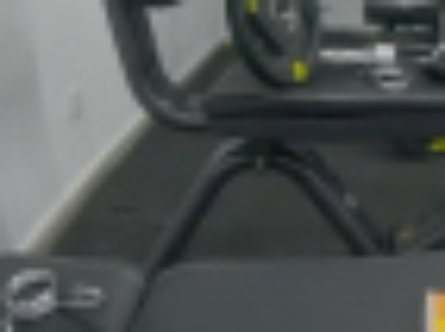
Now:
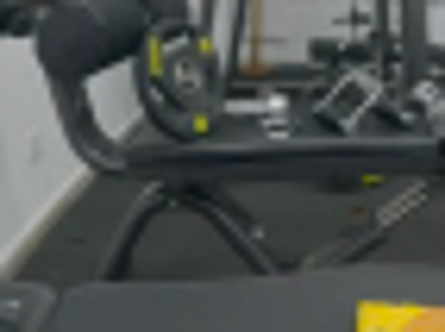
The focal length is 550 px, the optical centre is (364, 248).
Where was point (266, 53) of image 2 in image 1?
hidden
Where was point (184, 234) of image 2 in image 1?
[243, 203]
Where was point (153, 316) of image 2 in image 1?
[292, 305]
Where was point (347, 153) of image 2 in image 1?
out of view
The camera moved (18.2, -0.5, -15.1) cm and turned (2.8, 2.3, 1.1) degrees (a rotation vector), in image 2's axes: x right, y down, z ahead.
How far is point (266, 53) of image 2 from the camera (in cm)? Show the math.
Same point in image 1: hidden, so can't triangulate
Estimated depth ≈ 475.6 cm
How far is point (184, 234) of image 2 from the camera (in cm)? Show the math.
Same point in image 1: (243, 203)
Lens distortion: too large to triangulate
Estimated depth ≈ 199.3 cm
